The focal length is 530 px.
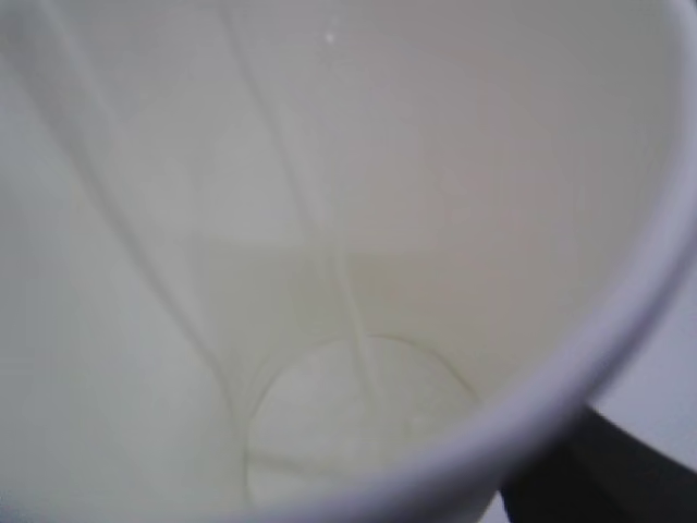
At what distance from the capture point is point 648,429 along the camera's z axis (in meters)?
0.266

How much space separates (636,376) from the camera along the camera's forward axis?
28.4cm
